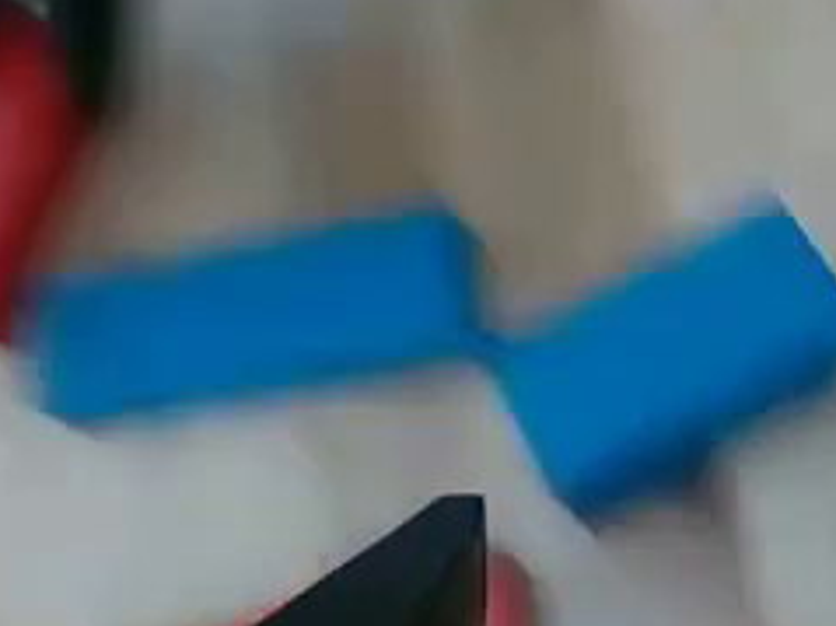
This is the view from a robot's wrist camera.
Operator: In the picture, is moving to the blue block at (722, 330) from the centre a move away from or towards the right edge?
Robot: Towards.
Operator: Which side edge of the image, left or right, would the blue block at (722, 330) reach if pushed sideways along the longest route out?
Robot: Left.
